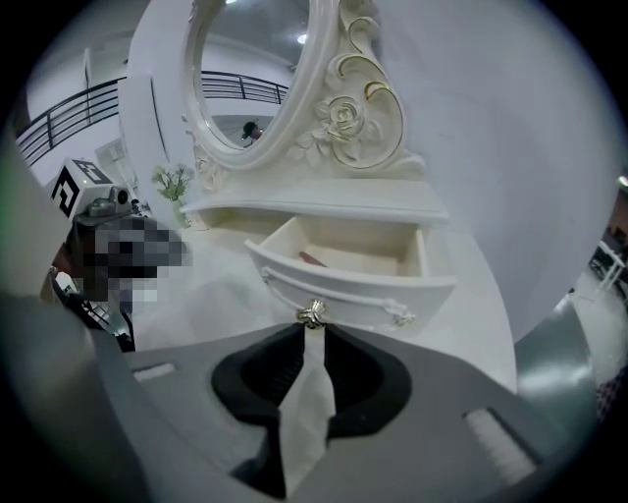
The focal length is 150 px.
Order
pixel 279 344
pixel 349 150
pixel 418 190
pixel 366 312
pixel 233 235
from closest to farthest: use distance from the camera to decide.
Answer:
pixel 279 344
pixel 366 312
pixel 418 190
pixel 349 150
pixel 233 235

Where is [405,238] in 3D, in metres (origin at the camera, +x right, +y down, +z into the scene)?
(0.096, -0.014, 0.144)

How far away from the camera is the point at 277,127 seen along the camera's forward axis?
0.227 m

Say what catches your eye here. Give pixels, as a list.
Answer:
- drawer [353,287]

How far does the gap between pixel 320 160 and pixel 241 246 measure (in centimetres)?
23.7

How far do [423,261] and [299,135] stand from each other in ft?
0.943

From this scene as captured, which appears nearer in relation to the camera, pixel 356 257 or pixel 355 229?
pixel 355 229

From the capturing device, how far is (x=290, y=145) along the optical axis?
0.837ft

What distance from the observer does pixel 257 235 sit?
330 millimetres

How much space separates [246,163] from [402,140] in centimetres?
33.5

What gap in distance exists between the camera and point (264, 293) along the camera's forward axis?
0.190 metres

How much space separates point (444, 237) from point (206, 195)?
75.2 cm

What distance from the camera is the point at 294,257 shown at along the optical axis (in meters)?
0.195

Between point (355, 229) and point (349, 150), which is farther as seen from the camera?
point (349, 150)

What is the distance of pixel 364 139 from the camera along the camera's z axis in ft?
0.628

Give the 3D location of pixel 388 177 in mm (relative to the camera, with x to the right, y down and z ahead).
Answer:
(116, -119, 210)

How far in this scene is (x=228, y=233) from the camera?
14.77 inches

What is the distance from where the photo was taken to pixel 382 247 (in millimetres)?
169
